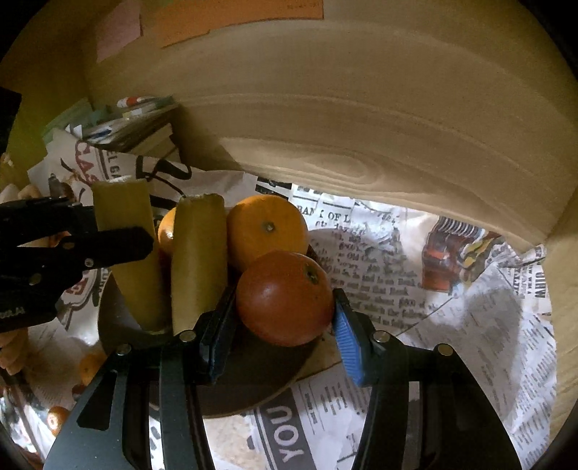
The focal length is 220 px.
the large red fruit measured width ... 4.8 centimeters
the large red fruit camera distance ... 9.3 centimeters
